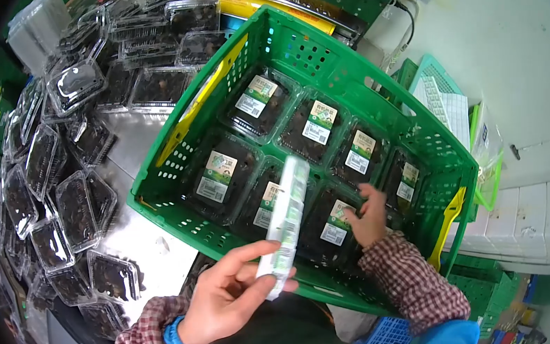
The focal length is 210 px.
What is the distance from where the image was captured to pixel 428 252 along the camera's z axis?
0.398 metres

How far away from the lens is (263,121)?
0.436 m

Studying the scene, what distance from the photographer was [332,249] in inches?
19.24

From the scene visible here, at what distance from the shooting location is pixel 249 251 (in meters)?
0.183

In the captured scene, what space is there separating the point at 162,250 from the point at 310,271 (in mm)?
350

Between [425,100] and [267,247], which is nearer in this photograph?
[267,247]

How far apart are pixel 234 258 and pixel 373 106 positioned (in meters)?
0.431

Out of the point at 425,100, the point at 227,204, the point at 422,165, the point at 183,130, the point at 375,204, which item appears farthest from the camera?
the point at 425,100

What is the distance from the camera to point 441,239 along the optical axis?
37.5 centimetres

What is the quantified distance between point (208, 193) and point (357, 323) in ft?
5.005

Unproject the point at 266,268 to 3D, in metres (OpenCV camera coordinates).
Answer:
(-0.010, 0.097, 0.199)

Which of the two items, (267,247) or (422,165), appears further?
(422,165)

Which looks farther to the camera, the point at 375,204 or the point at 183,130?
the point at 375,204

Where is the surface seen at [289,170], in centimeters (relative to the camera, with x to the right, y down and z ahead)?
(1.8, -0.2, 26.2)

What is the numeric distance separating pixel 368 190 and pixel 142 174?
383mm

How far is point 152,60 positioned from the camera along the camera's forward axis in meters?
0.437

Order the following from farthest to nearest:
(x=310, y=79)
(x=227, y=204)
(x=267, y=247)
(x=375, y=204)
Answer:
(x=310, y=79) → (x=227, y=204) → (x=375, y=204) → (x=267, y=247)

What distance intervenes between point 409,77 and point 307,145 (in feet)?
1.712

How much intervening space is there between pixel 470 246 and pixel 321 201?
5.619ft

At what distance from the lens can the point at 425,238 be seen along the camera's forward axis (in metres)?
0.430

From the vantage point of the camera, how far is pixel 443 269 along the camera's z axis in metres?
0.328

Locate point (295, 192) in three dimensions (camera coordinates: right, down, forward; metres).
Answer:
(0.024, 0.024, 0.247)

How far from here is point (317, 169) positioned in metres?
0.479
